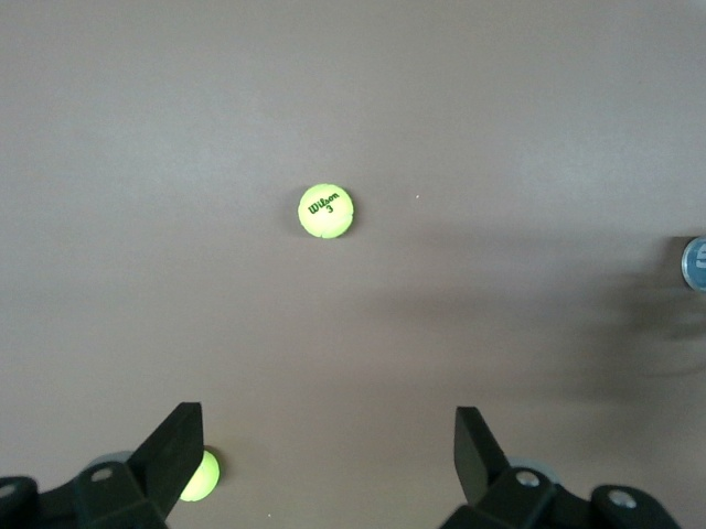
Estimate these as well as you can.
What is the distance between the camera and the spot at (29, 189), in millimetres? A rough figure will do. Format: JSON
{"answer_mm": 563}
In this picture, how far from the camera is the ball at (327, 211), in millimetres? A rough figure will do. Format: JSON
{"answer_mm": 515}
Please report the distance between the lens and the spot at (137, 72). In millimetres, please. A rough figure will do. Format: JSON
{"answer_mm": 541}
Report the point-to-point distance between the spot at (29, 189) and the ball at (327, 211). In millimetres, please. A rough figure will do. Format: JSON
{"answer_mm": 404}
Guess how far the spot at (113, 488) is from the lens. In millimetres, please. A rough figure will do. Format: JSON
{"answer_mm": 99}
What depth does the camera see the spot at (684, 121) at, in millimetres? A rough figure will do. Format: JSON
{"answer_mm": 561}
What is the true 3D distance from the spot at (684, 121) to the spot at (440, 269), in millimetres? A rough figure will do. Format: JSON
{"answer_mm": 375}
